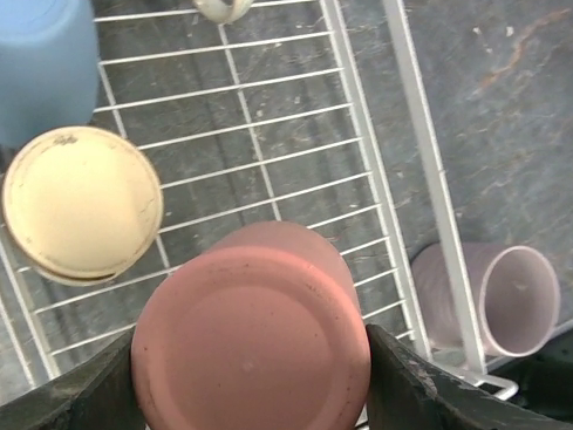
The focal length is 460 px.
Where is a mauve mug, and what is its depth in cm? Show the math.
Pixel: (251, 348)
Endpoints: (135, 383), (364, 328)
Apparent size = √((364 − 135)² + (383 − 328)²) = 236 px
True size ≈ 5.8 cm
Distance from the camera = focal length × true size / apparent size = 460 × 5.8 / 236 = 11.3 cm
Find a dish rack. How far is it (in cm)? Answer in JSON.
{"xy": [246, 113], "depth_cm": 35.7}
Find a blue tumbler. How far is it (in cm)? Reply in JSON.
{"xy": [14, 60], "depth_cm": 17.0}
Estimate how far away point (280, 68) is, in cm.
36.8
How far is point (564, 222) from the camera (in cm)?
50.9
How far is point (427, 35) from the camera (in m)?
0.43
